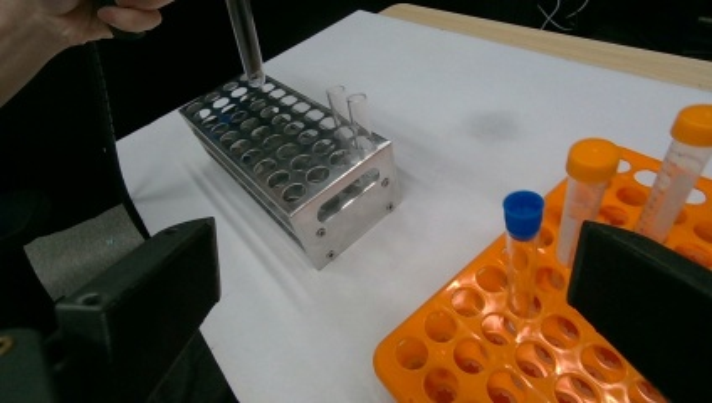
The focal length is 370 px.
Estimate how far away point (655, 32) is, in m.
1.471
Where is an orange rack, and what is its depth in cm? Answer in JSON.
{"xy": [465, 353], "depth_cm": 19.9}
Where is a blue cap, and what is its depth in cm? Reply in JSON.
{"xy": [523, 204], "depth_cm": 15.9}
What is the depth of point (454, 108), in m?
0.425
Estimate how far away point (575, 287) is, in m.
0.082
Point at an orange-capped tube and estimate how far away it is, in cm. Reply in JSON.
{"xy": [595, 153], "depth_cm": 16.4}
